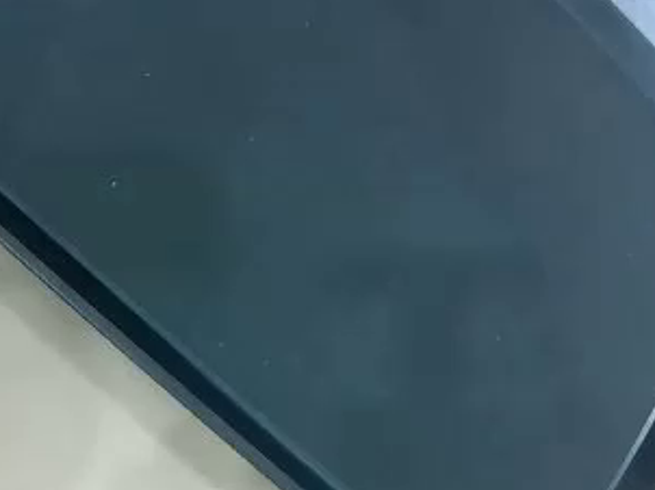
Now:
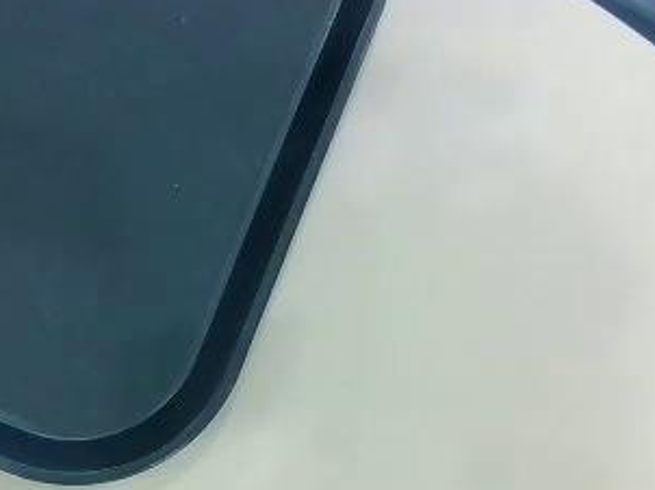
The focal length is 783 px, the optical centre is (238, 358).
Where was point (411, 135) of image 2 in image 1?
out of view
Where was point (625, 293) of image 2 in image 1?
out of view
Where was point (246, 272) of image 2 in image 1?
[638, 479]
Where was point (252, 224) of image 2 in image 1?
[647, 440]
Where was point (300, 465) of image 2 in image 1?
out of view
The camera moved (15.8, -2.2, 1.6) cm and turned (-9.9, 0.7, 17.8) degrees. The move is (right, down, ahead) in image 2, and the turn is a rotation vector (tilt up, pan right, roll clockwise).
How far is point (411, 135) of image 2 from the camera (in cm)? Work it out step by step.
Match in image 1: out of view, so can't triangulate
Estimated depth: about 30.2 cm
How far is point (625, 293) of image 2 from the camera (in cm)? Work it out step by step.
Match in image 1: out of view, so can't triangulate
Estimated depth: about 32.5 cm
